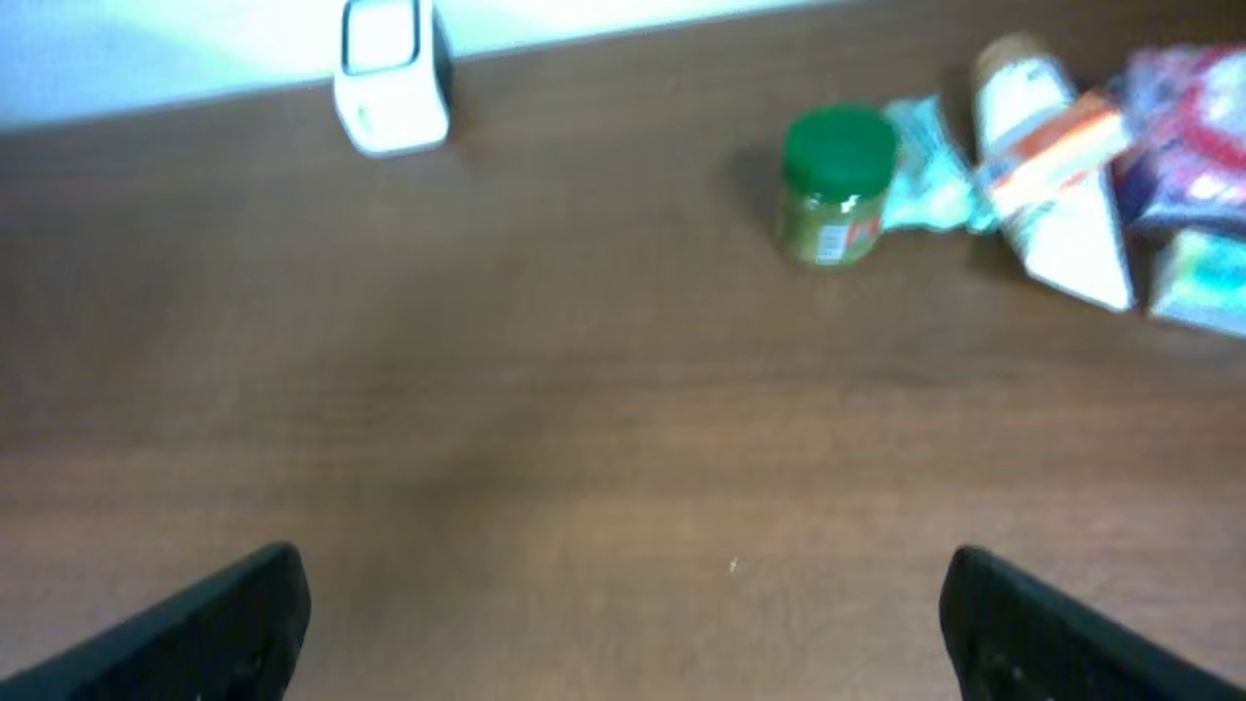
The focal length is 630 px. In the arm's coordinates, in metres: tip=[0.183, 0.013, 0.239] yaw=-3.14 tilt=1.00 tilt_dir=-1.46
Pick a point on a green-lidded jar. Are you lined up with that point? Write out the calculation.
Green-lidded jar: at (842, 147)
Spot straight below the gripper: (703, 692)
Error right in the picture ≈ 0.103 m
Error up in the picture ≈ 0.277 m
Picture right, in the arm's axes = (cos(yaw), sin(yaw)) = (cos(-3.14), sin(-3.14)) = (-1.000, -0.002)
Picture up, in the arm's axes = (-sin(yaw), cos(yaw)) = (0.002, -1.000)
Move = error right * picture right + error up * picture up = 0.103 * (-1.000, -0.002) + 0.277 * (0.002, -1.000) = (-0.102, -0.277) m
Target = tip + move = (0.183, 0.013) + (-0.102, -0.277) = (0.081, -0.264) m
Length of the move = sqrt((-0.102)^2 + (-0.277)^2) = 0.295 m
Lined up (within 0.02 m)? 0.295 >= 0.02, so no
